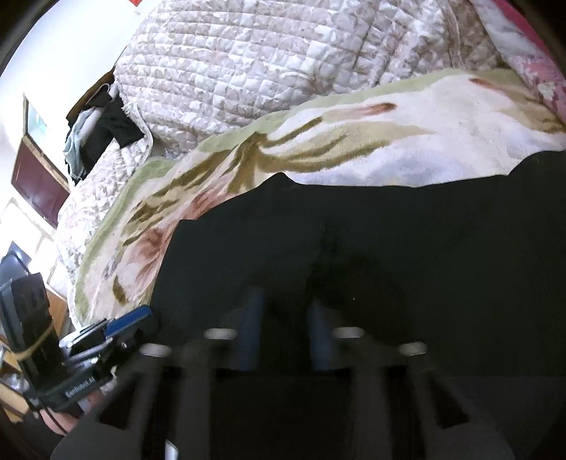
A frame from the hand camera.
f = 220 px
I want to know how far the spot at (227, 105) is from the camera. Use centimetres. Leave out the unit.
39.9
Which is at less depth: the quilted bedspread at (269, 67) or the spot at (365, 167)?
spot at (365, 167)
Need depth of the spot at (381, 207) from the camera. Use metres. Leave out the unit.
0.124
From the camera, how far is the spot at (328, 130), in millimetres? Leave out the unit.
221
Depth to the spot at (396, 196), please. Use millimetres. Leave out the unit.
122
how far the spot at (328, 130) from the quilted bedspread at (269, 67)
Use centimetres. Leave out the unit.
23.9
